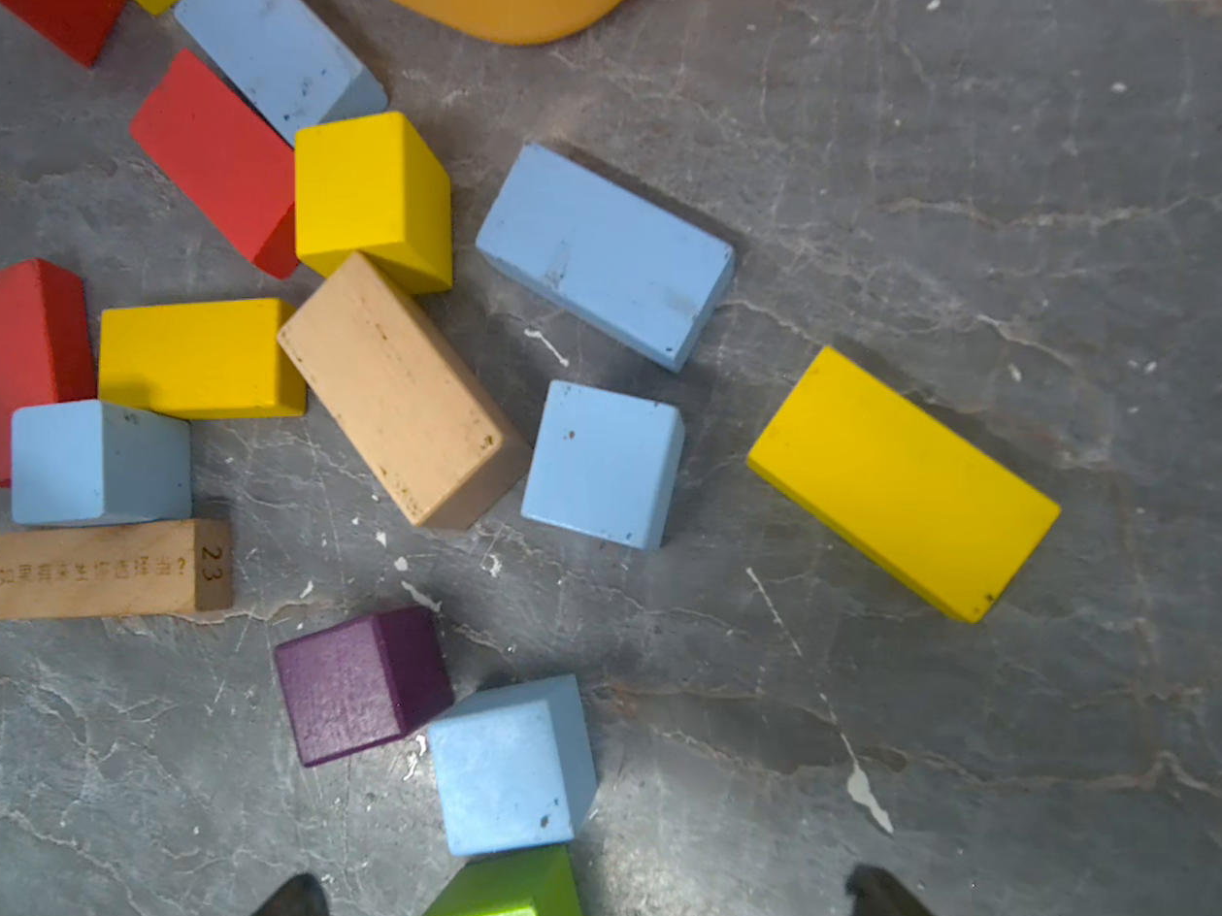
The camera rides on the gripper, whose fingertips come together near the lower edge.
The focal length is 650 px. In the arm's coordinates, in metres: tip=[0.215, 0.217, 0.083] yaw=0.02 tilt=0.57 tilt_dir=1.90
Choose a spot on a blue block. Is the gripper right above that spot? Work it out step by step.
Blue block: pixel (512, 759)
Going straight down, the gripper lands at: (646, 762)
Offset right in the picture ~ -0.027 m
Offset up in the picture ~ 0.007 m
Picture right, in the arm's axes = (cos(yaw), sin(yaw)) = (cos(0.02), sin(0.02)) = (1.000, 0.020)
Picture up, in the arm's axes = (-sin(yaw), cos(yaw)) = (-0.020, 1.000)
Move = offset right * picture right + offset up * picture up = -0.027 * (1.000, 0.020) + 0.007 * (-0.020, 1.000) = (-0.027, 0.006) m
New position = tip + move = (0.215, 0.217) + (-0.027, 0.006) = (0.188, 0.223) m
Length of the move = sqrt((-0.027)**2 + 0.006**2) = 0.028 m
Lined up (within 0.02 m)? 0.028 >= 0.02, so no
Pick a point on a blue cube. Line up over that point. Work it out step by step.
Blue cube: pixel (610, 443)
Going straight down, the gripper lands at: (646, 762)
Offset right in the picture ~ -0.005 m
Offset up in the picture ~ 0.071 m
Picture right, in the arm's axes = (cos(yaw), sin(yaw)) = (cos(0.02), sin(0.02)) = (1.000, 0.020)
Picture up, in the arm's axes = (-sin(yaw), cos(yaw)) = (-0.020, 1.000)
Move = offset right * picture right + offset up * picture up = -0.005 * (1.000, 0.020) + 0.071 * (-0.020, 1.000) = (-0.006, 0.071) m
New position = tip + move = (0.215, 0.217) + (-0.006, 0.071) = (0.209, 0.288) m
Length of the move = sqrt((-0.006)**2 + 0.071**2) = 0.071 m
Lined up to begin with (within 0.02 m)? 0.071 >= 0.02, so no
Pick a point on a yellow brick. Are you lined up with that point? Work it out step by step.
Yellow brick: pixel (913, 496)
Going straight down, the gripper lands at: (646, 762)
Offset right in the picture ~ 0.061 m
Offset up in the picture ~ 0.061 m
Picture right, in the arm's axes = (cos(yaw), sin(yaw)) = (cos(0.02), sin(0.02)) = (1.000, 0.020)
Picture up, in the arm's axes = (-sin(yaw), cos(yaw)) = (-0.020, 1.000)
Move = offset right * picture right + offset up * picture up = 0.061 * (1.000, 0.020) + 0.061 * (-0.020, 1.000) = (0.060, 0.062) m
New position = tip + move = (0.215, 0.217) + (0.060, 0.062) = (0.275, 0.279) m
Length of the move = sqrt(0.060**2 + 0.062**2) = 0.086 m
Lined up (within 0.02 m)? 0.086 >= 0.02, so no
